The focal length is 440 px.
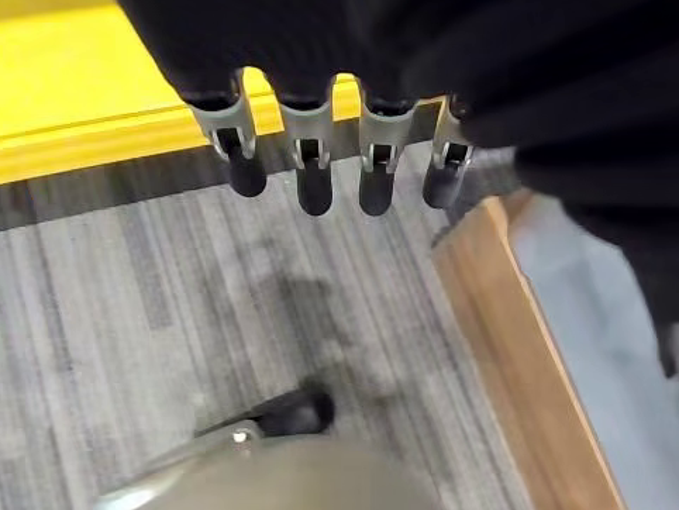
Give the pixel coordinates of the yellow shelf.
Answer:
(59, 102)

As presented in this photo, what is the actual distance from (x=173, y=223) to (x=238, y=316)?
15.2cm

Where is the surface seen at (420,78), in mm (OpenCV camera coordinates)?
(14, -29, 77)

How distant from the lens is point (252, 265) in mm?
588

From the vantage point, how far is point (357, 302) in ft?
1.92

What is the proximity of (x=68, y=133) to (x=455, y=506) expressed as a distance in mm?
552

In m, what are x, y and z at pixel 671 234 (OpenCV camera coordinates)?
(0.049, -0.003, 0.065)

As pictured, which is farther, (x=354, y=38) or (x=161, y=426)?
(x=161, y=426)

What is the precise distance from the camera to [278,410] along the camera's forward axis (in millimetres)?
518

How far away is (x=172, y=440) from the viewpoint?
20.14 inches

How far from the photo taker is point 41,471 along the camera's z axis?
0.49 m

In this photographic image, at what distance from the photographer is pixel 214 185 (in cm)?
61.6

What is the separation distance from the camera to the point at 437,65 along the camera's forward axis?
72mm

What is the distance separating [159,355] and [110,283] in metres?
0.11

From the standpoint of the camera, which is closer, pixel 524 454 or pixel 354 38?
pixel 354 38

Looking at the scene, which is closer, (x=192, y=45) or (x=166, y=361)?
(x=192, y=45)

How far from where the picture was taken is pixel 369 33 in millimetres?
74

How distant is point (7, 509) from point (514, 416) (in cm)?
59.2
